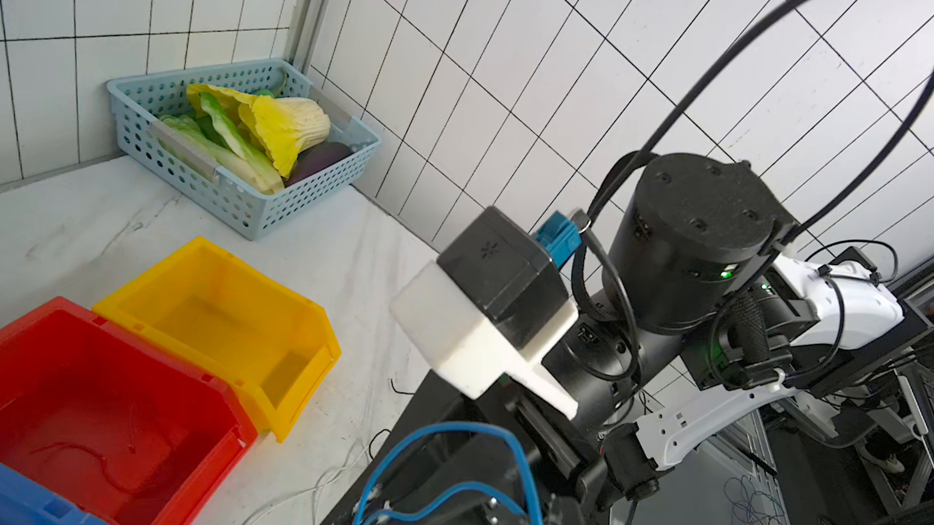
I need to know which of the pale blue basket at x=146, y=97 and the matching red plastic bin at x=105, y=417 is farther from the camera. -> the pale blue basket
